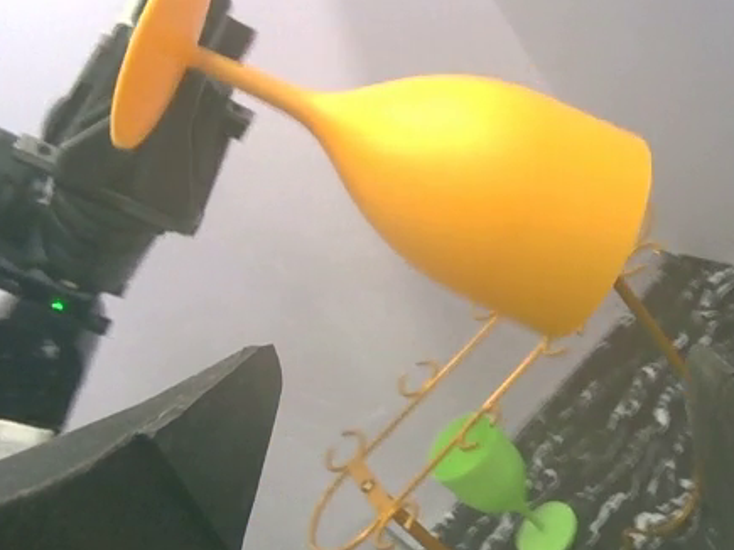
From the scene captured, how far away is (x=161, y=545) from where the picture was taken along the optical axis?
0.332ft

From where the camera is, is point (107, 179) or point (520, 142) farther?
point (107, 179)

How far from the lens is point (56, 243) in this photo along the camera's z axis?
403 millimetres

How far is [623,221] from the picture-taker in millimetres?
234

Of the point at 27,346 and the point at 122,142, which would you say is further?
the point at 27,346

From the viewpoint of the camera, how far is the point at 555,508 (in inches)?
31.86

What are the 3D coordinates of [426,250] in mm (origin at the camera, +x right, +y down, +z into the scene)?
(21, -8, 250)

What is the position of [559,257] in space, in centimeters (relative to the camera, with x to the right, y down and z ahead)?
(6.4, -0.6, 23.7)

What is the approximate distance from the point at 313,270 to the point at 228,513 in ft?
2.53

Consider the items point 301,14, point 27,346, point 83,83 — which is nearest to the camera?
point 83,83

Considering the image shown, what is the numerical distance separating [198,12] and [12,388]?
0.904ft

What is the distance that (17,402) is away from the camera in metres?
0.45

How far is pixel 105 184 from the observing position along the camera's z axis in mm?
329

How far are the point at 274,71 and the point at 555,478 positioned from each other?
0.57 meters

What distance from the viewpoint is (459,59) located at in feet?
2.96

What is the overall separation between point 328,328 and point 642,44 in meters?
0.49

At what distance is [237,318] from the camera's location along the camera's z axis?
2.880 feet
